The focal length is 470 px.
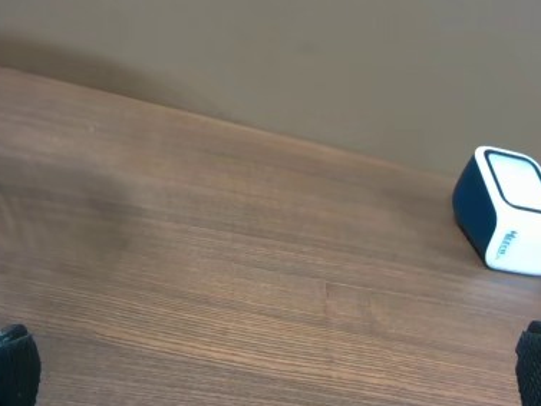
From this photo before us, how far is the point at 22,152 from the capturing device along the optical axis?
44.1cm

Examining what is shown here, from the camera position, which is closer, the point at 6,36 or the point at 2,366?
the point at 2,366

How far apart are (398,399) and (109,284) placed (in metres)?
0.210

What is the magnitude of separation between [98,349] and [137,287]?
58 millimetres

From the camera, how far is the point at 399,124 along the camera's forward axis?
615mm

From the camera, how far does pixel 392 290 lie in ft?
1.325

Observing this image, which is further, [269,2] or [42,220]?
[269,2]

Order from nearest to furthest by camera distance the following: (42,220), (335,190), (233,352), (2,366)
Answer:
(2,366)
(233,352)
(42,220)
(335,190)

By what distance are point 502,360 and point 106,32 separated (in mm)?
548

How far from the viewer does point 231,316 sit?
13.12 inches

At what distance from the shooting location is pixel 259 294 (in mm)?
358

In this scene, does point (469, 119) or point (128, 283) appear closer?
point (128, 283)

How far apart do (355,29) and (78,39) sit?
34.2 cm

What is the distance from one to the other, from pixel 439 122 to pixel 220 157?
0.979 ft

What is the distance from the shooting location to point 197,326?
0.318 meters

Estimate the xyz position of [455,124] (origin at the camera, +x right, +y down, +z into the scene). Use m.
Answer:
(0.247, -0.105, 0.611)

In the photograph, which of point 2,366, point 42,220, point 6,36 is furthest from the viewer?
point 6,36

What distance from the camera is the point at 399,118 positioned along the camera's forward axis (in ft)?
2.004

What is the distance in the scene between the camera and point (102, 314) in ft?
1.007

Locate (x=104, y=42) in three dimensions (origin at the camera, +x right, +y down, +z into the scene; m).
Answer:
(-0.207, -0.200, 0.575)

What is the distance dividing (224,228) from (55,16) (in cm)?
36.2

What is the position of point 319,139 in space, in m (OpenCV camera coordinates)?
(0.067, -0.087, 0.634)

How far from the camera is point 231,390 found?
0.931ft
